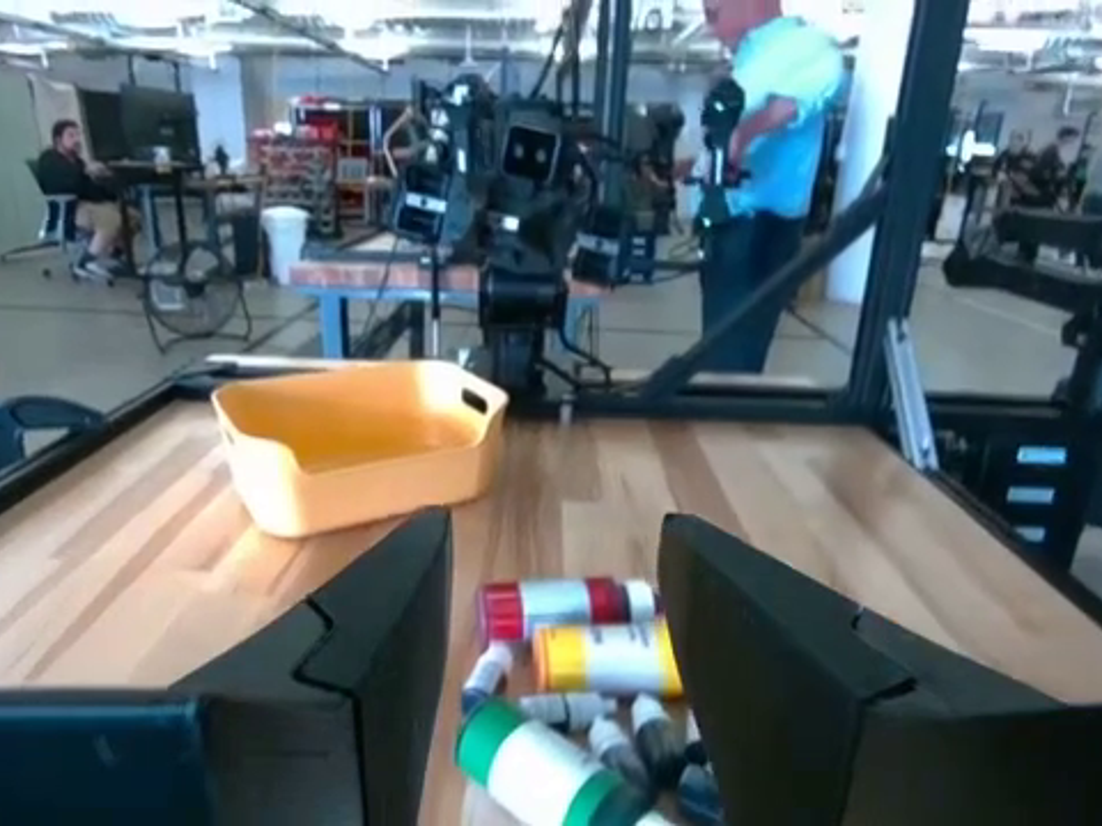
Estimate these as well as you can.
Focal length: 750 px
the orange bin est. width: 0.198 metres.
3D distance between the white label at pixel (x=540, y=769) and the orange bin at pixel (x=363, y=443): 0.406 metres.
the white label at pixel (x=540, y=769) vs the orange bin closest: The white label.
